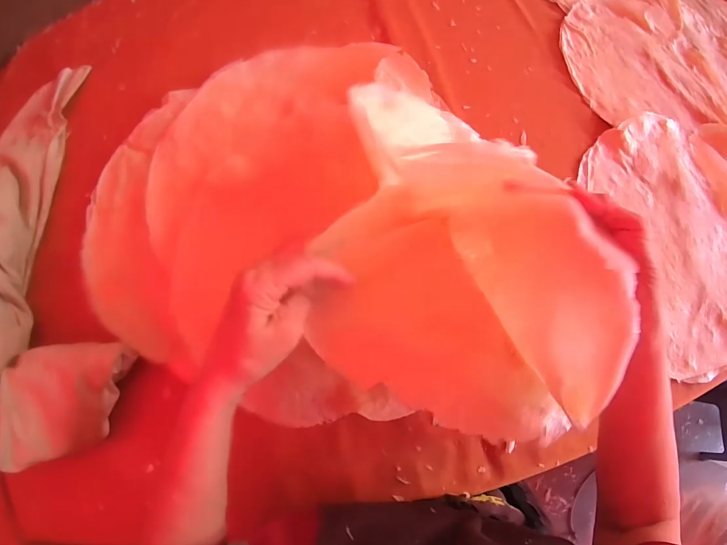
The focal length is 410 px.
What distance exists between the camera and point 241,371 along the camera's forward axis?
25.6cm

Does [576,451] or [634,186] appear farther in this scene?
[634,186]

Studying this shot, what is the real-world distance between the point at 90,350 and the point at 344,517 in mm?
300

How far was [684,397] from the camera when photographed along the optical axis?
0.379m

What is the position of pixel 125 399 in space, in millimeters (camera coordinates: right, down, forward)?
(-258, 131, 365)

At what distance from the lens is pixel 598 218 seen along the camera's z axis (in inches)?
9.75

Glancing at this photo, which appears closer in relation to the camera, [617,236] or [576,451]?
[617,236]

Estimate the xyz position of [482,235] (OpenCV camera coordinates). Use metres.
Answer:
(0.087, -0.028, 0.287)

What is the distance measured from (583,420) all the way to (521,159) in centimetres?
19.2

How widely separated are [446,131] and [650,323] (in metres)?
0.285

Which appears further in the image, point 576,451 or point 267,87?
point 267,87

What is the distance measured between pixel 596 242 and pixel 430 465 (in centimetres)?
27.4

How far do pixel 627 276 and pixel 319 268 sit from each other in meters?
0.207

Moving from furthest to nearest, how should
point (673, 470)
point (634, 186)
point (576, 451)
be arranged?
point (634, 186) > point (576, 451) > point (673, 470)

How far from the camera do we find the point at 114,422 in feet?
1.193

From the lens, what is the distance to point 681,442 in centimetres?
101.6

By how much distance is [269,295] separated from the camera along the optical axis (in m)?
0.246

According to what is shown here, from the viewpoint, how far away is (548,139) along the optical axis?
17.75 inches

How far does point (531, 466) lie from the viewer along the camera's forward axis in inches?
14.66

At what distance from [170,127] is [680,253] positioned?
67.9cm

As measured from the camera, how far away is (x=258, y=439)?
15.07 inches

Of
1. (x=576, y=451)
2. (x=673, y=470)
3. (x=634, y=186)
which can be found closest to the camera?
(x=673, y=470)

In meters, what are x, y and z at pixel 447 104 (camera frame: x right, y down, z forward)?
(0.103, -0.209, 0.462)
